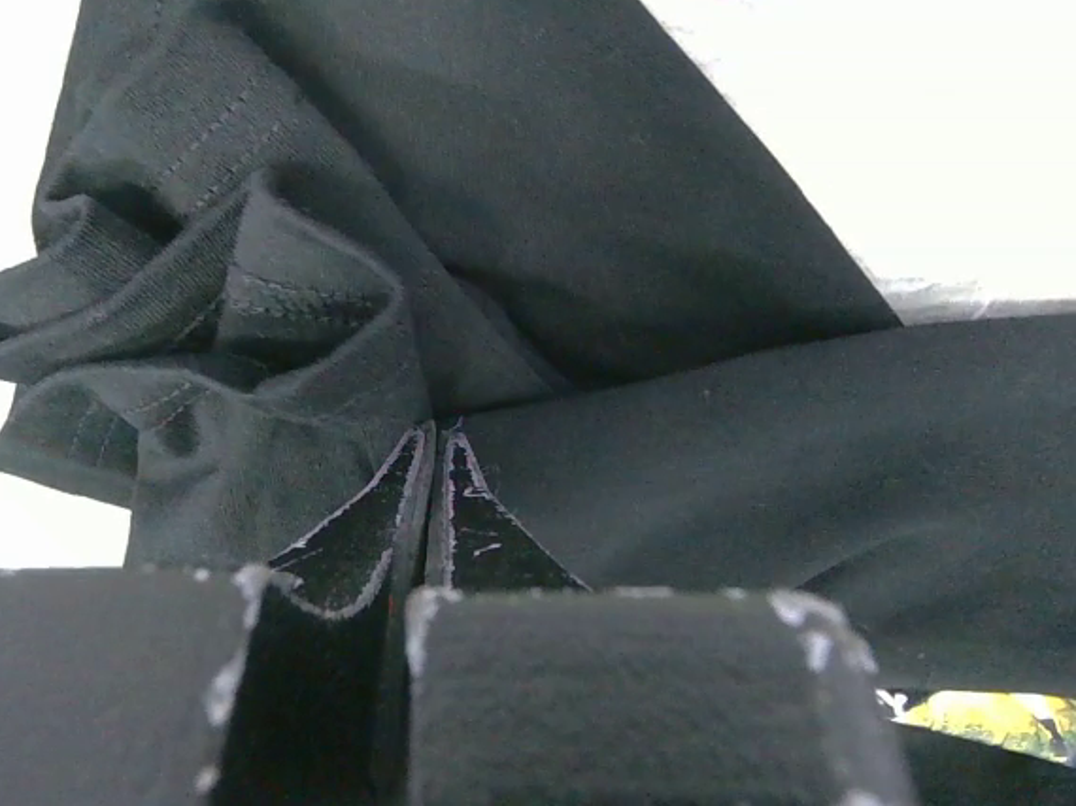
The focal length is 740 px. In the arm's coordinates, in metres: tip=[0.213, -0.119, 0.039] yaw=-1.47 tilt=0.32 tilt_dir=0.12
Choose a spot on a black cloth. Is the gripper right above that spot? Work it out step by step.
Black cloth: at (389, 172)
Where the gripper would land: (447, 358)
Gap right in the picture ≈ -0.010 m
Gap up in the picture ≈ 0.048 m
Picture right, in the arm's axes = (cos(yaw), sin(yaw)) = (cos(-1.47), sin(-1.47)) = (0.101, -0.995)
Picture up, in the arm's axes = (-sin(yaw), cos(yaw)) = (0.995, 0.101)
Move = gap right × picture right + gap up × picture up = -0.010 × (0.101, -0.995) + 0.048 × (0.995, 0.101) = (0.047, 0.015) m
New position = tip + move = (0.213, -0.119) + (0.047, 0.015) = (0.260, -0.104) m
Length of the move = √(0.047² + 0.015²) = 0.049 m
Lined up (within 0.02 m)? 0.049 ≥ 0.02, so no
